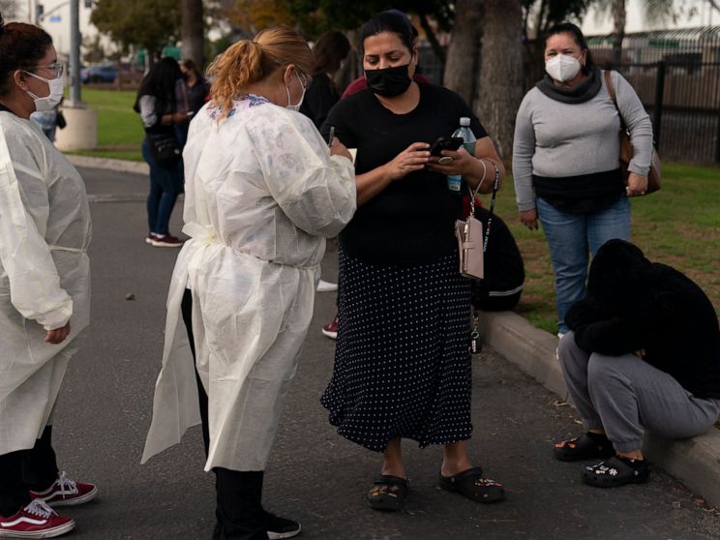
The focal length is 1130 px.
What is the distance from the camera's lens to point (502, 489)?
4.45 m

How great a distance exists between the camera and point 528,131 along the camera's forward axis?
5.96 metres

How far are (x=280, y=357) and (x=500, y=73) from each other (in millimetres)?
12090

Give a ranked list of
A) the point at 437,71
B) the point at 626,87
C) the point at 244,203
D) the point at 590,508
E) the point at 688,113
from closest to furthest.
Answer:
1. the point at 244,203
2. the point at 590,508
3. the point at 626,87
4. the point at 688,113
5. the point at 437,71

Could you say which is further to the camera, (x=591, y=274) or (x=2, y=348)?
(x=591, y=274)

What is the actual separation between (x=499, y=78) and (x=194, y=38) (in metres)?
7.71

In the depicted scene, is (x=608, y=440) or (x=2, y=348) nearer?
(x=2, y=348)

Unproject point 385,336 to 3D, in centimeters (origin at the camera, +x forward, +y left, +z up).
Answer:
(428, -10, -25)

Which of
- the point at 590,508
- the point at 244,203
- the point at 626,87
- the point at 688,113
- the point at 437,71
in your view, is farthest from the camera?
the point at 437,71

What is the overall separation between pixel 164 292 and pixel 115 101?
105ft

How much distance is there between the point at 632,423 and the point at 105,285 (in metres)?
5.09

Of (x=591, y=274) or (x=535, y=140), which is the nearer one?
(x=591, y=274)

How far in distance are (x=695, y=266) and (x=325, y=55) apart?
3.28m

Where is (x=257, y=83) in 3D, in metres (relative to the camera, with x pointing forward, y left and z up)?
(3.66, 0.33, 0.61)

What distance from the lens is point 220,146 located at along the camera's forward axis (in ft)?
11.9

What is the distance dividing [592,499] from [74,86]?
1797cm

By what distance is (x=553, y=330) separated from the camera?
21.9ft

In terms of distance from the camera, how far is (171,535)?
404 cm

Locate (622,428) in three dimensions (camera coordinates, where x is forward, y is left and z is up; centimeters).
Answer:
(455, -105, -63)

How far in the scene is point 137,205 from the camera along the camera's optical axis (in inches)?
520

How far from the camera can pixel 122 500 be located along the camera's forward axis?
14.3 ft

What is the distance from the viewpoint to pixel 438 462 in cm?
487

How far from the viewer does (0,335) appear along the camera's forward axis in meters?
3.76
